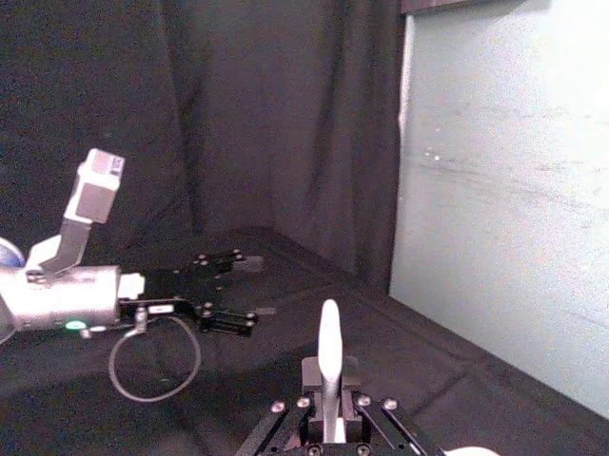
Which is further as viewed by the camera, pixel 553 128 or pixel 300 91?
pixel 300 91

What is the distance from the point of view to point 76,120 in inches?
27.12

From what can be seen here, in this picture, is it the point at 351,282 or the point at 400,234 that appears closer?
the point at 351,282

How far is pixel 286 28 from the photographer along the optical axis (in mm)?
775

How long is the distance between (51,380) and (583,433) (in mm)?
581

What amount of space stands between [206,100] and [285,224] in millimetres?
347

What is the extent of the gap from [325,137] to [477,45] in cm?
35.6

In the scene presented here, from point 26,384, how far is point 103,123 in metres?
0.473

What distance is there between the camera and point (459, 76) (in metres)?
0.755

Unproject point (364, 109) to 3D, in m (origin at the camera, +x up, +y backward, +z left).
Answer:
(0.275, -0.861, -0.140)

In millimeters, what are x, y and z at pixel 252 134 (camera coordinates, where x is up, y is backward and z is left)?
(212, -840, 115)

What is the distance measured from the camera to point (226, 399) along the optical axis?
1.346ft

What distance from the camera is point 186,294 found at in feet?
1.256

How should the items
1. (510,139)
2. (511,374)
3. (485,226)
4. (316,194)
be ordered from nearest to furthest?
(511,374) → (510,139) → (485,226) → (316,194)

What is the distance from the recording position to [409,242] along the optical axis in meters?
0.946

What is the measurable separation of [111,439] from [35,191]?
1.769 feet

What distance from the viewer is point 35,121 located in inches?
26.03

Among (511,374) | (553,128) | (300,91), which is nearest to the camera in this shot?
(511,374)

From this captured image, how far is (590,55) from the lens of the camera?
0.577 m

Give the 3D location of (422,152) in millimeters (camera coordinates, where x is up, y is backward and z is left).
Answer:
(176, -864, -273)

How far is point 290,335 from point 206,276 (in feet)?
0.545

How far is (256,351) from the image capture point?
1.589 feet
